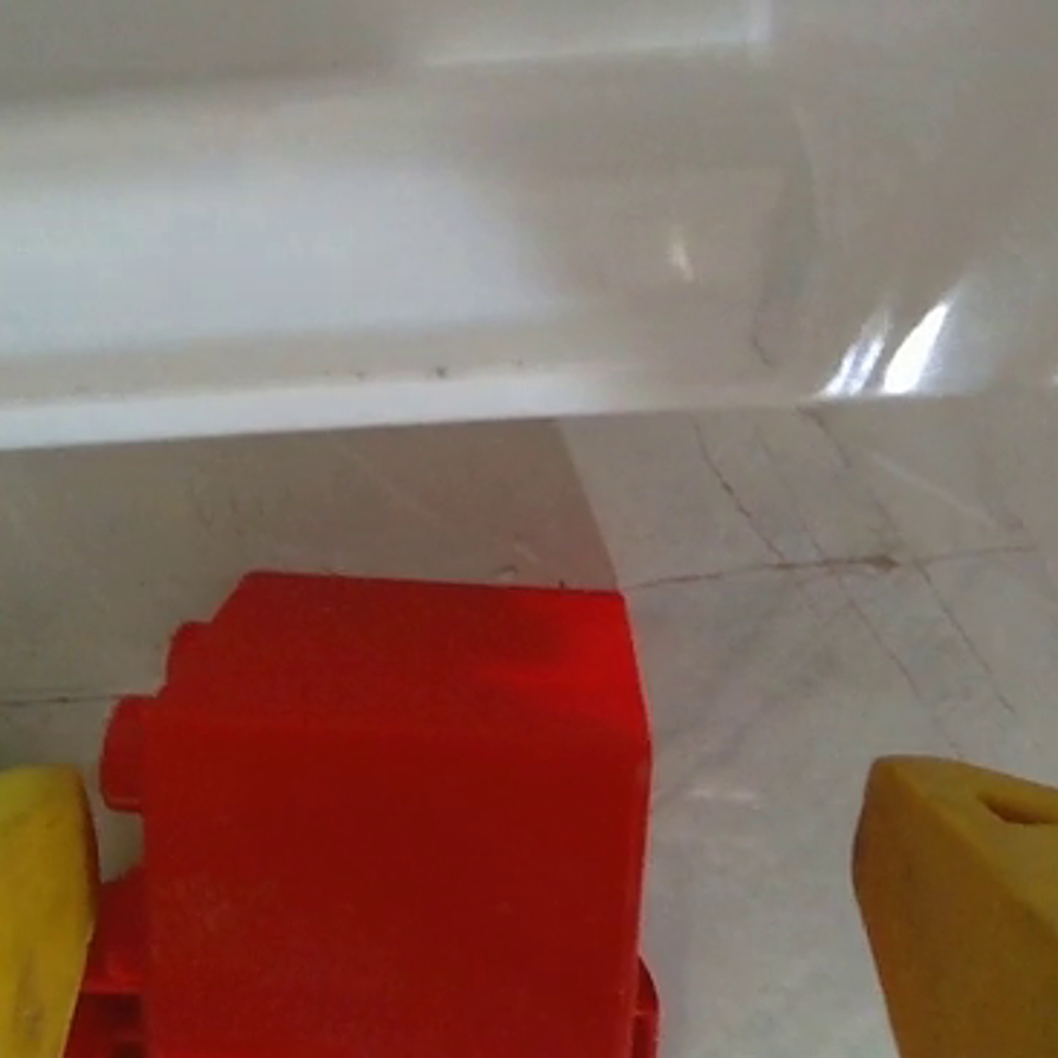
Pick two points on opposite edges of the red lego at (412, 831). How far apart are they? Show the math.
Actual size ≈ 3.8 cm
Edge pixels: (145, 831), (646, 831)
Apparent size = 646 - 145 = 501 px
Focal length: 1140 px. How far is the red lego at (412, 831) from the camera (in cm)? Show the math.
Depth = focal length * actual size / apparent size = 1140 * 3.8 / 501 = 8.6 cm
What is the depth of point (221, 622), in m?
0.102
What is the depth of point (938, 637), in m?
0.111
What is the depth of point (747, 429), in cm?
10.9
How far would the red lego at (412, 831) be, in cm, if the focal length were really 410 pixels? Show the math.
Depth = focal length * actual size / apparent size = 410 * 3.8 / 501 = 3.1 cm
